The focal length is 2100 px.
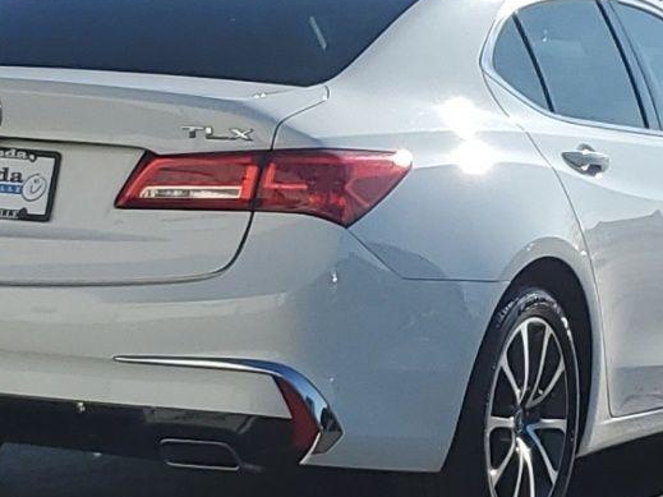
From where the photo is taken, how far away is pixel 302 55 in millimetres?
5335

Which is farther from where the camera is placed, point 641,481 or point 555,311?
point 641,481

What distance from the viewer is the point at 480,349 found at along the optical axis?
205 inches

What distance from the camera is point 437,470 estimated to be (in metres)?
5.15

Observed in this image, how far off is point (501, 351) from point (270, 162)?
861 mm

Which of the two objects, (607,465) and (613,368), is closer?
(613,368)

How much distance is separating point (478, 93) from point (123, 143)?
3.65ft

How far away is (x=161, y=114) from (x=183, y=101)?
62mm

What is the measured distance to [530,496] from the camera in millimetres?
5568

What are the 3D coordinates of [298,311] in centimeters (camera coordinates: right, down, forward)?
(-7, 14, 474)

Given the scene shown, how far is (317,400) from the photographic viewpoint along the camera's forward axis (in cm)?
478

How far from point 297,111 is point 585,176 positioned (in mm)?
1142

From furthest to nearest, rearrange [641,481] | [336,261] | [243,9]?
[641,481] > [243,9] > [336,261]

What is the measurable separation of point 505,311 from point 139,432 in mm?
1029

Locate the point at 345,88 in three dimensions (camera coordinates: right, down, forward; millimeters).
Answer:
(34, -390, 5146)

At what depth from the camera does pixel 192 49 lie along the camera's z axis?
5.38 meters

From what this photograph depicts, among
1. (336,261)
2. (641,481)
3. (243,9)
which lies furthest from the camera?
(641,481)

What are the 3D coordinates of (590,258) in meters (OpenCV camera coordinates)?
(0.70, 0.03, 5.67)

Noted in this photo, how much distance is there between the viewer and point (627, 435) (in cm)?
610

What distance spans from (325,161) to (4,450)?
2351 mm

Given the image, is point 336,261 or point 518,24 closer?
point 336,261

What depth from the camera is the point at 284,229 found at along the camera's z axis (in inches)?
188

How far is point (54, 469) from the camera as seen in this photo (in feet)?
21.4
